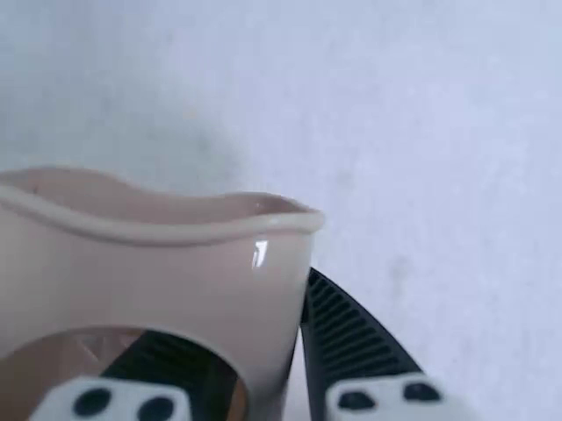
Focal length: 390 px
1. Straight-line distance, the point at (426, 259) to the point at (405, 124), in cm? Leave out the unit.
6.3
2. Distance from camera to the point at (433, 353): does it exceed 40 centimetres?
no
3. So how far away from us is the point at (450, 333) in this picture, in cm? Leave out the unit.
17.9
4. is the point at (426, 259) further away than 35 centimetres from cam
no
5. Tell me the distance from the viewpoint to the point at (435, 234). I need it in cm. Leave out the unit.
18.2
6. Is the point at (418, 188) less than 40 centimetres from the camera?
yes
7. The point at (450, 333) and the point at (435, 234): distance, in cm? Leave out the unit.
4.5
